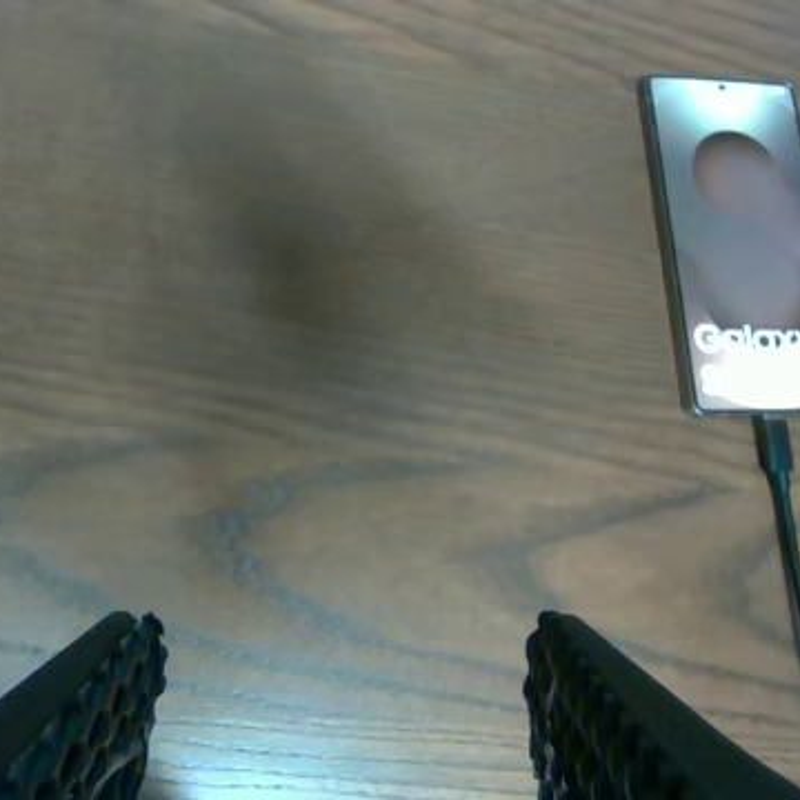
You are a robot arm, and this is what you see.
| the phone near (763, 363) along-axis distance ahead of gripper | 21.1 centimeters. |
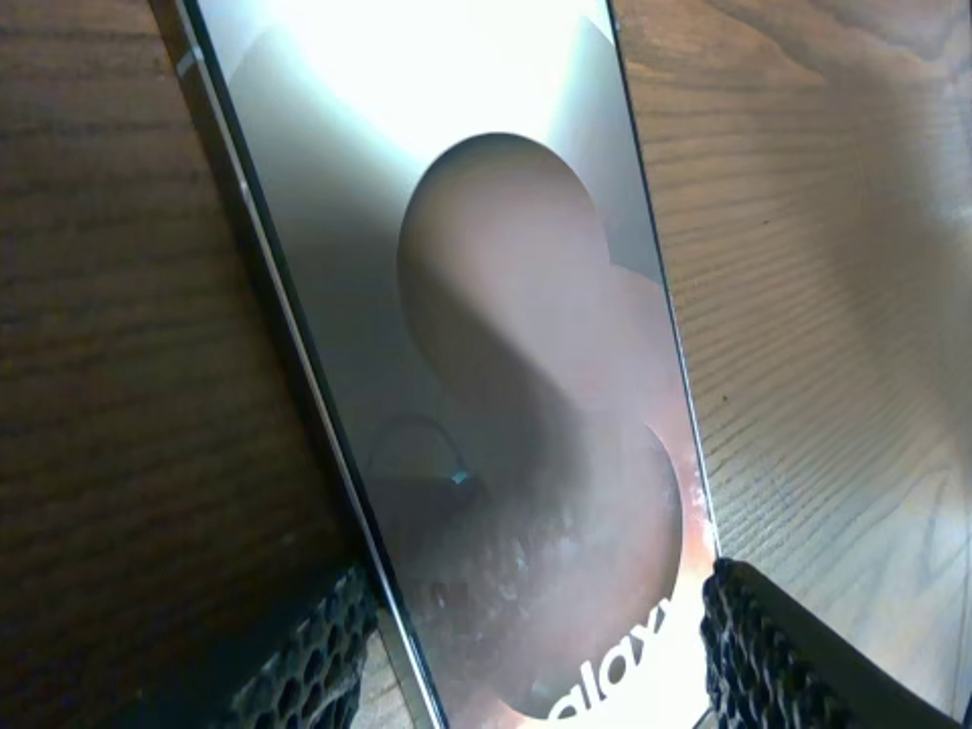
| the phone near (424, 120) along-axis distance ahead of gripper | 3.4 centimeters. |
